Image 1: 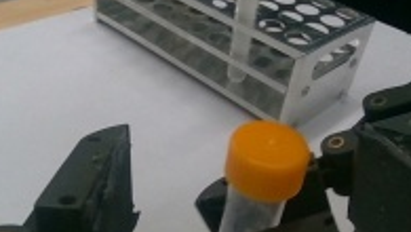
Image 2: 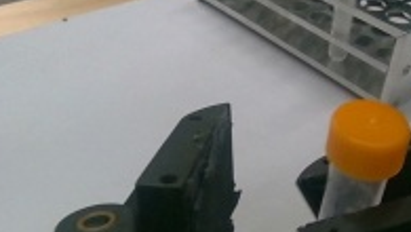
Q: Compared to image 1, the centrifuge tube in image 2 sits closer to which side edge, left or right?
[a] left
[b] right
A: b
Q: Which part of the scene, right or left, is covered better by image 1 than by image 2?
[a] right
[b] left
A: a
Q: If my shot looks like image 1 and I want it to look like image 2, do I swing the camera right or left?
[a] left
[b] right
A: a
